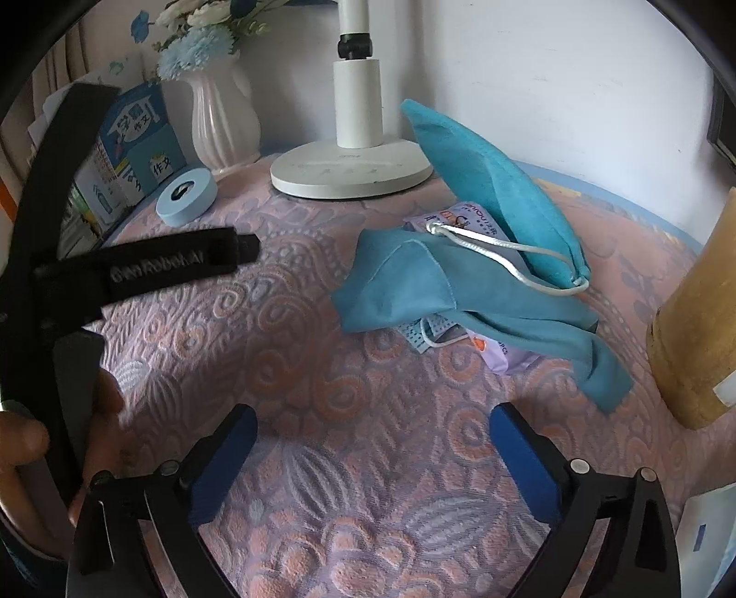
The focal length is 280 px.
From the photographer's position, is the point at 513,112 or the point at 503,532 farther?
the point at 513,112

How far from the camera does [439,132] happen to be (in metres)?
0.112

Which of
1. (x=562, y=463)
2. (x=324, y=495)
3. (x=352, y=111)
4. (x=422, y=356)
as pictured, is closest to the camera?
(x=562, y=463)

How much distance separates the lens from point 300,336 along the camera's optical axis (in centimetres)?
13.9

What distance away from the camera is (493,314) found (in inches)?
3.94

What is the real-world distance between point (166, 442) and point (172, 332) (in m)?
0.070

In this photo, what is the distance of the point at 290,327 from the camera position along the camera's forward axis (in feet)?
0.468

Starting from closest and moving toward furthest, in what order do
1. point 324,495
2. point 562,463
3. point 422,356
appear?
point 562,463, point 324,495, point 422,356

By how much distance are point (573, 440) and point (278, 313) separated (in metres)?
0.162

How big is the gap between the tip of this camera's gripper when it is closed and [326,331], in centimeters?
4.1

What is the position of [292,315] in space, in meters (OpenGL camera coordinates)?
(-0.041, 0.005, -0.147)

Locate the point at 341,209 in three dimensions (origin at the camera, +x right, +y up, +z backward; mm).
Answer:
(-22, 87, -200)

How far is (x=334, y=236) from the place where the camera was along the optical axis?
0.596 feet

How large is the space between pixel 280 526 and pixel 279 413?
1.98 inches

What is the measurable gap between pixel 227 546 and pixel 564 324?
0.561ft

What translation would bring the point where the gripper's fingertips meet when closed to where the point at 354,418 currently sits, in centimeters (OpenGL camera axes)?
(-0.7, -0.3, 1.6)

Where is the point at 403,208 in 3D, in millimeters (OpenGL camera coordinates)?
(24, 85, -195)

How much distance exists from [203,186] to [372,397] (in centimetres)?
24.2

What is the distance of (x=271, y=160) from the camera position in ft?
0.938

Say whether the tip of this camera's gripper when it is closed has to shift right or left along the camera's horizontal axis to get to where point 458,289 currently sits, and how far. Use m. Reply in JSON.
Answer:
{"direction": "right", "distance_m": 0.030}

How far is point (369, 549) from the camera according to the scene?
82 millimetres

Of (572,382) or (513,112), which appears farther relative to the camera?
(513,112)

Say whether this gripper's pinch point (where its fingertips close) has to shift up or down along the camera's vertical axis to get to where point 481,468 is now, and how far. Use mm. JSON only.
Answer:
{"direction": "down", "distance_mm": 21}

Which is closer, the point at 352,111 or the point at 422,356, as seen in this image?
the point at 422,356

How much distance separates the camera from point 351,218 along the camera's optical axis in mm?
192

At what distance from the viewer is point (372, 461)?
0.337 ft

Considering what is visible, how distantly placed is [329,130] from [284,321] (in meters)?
0.316
